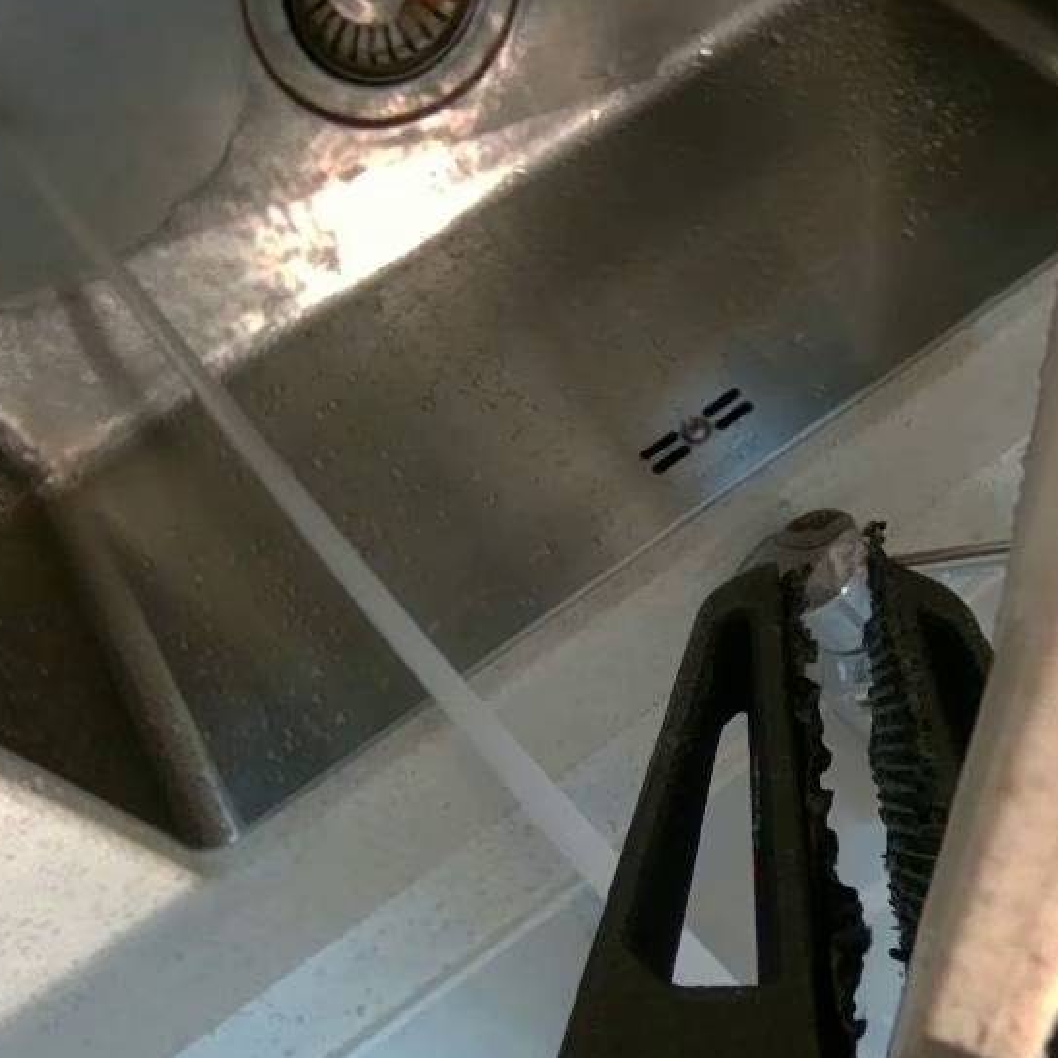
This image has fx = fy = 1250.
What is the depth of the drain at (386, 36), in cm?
52.1
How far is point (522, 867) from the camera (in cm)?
55.4
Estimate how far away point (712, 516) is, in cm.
50.8
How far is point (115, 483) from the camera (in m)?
0.543
